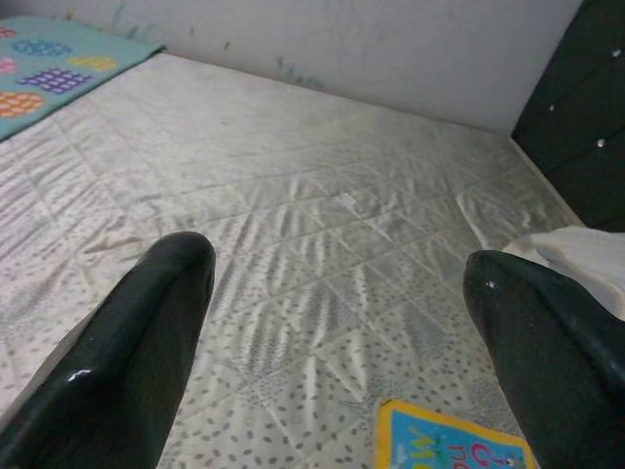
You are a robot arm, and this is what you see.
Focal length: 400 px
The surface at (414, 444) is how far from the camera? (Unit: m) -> Its depth is about 0.427 m.
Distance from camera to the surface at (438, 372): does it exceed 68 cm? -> No.
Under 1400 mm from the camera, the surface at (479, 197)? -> Yes.
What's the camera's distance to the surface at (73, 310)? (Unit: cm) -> Roughly 47.7 cm from the viewpoint.
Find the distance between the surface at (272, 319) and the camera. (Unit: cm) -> Looks like 52.6 cm.
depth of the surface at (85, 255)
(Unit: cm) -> Roughly 54.6 cm.
